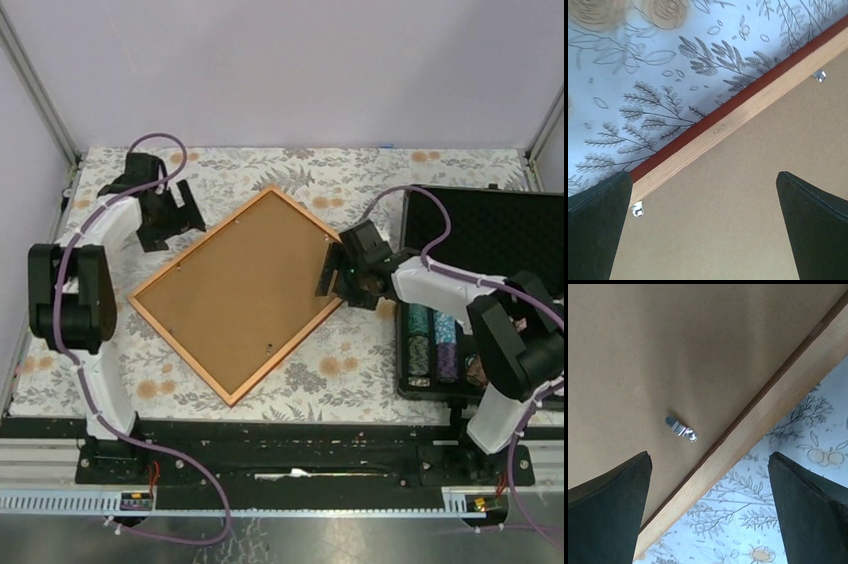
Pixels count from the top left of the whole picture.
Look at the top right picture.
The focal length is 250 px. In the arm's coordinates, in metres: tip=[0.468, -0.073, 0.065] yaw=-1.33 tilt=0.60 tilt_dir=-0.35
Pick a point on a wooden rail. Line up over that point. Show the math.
Wooden rail: at (764, 94)
Spot straight below the gripper: (691, 154)
Offset right in the picture ≈ 0.056 m
Offset up in the picture ≈ 0.038 m
Picture right, in the arm's axes = (cos(yaw), sin(yaw)) = (cos(-1.33), sin(-1.33)) = (0.238, -0.971)
Picture up, in the arm's axes = (-sin(yaw), cos(yaw)) = (0.971, 0.238)
Move = offset right · picture right + offset up · picture up = 0.056 · (0.238, -0.971) + 0.038 · (0.971, 0.238) = (0.050, -0.045) m
Target = tip + move = (0.468, -0.073) + (0.050, -0.045) = (0.518, -0.118) m
Length of the move = √(0.050² + (-0.045)²) = 0.067 m
Lined up to begin with (within 0.02 m)? 0.067 ≥ 0.02, so no
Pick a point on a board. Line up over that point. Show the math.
Board: at (840, 146)
Spot straight below the gripper: (691, 154)
Offset right in the picture ≈ 0.157 m
Offset up in the picture ≈ -0.023 m (as if seen from straight overhead; perspective puts the point's pixel above the landing spot)
Picture right, in the arm's axes = (cos(yaw), sin(yaw)) = (cos(-1.33), sin(-1.33)) = (0.238, -0.971)
Picture up, in the arm's axes = (-sin(yaw), cos(yaw)) = (0.971, 0.238)
Move = offset right · picture right + offset up · picture up = 0.157 · (0.238, -0.971) + (-0.023) · (0.971, 0.238) = (0.015, -0.158) m
Target = tip + move = (0.468, -0.073) + (0.015, -0.158) = (0.483, -0.231) m
Length of the move = √(0.015² + (-0.158)²) = 0.159 m
Lined up to begin with (within 0.02 m)? 0.159 ≥ 0.02, so no
